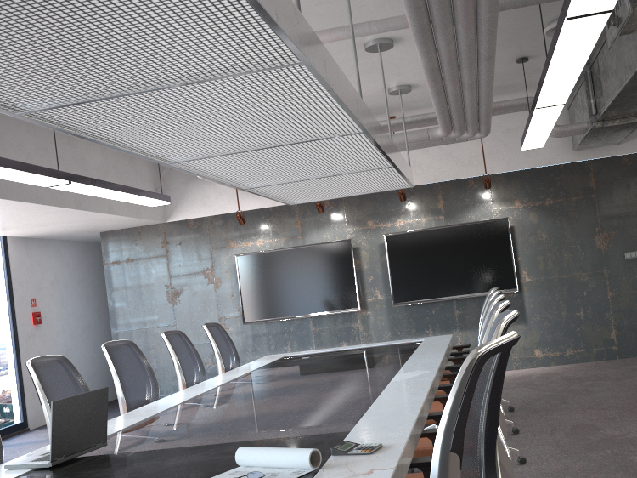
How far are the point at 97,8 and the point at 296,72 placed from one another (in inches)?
43.8

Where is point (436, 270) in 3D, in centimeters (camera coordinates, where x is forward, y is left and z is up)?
(966, -152, -40)

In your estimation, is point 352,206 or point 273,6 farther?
point 352,206

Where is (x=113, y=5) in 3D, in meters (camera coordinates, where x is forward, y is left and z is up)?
(2.40, 0.64, 0.73)

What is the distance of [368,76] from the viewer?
738cm

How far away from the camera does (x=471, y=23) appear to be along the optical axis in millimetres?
4489

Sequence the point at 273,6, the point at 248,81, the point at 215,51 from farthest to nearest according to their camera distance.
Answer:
the point at 248,81, the point at 215,51, the point at 273,6

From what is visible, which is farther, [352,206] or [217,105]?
[352,206]

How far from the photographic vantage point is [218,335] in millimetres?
7373

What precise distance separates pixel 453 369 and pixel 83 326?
24.9 ft

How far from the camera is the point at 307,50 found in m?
3.15

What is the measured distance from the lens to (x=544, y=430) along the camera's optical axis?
5916 mm

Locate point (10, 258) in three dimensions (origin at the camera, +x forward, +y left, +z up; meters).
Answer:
(10.17, 4.06, -0.26)

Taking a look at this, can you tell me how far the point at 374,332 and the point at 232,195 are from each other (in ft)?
8.86

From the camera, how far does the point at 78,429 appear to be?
3.38m

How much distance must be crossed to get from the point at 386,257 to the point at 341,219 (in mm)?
794

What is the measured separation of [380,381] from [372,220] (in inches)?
218

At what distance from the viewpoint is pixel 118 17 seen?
2502 millimetres

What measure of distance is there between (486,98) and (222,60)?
153 inches

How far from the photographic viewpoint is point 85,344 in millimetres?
11652

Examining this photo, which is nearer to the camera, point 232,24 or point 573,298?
point 232,24

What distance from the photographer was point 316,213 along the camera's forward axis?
1016cm

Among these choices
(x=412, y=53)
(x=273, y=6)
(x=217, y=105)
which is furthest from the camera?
(x=412, y=53)
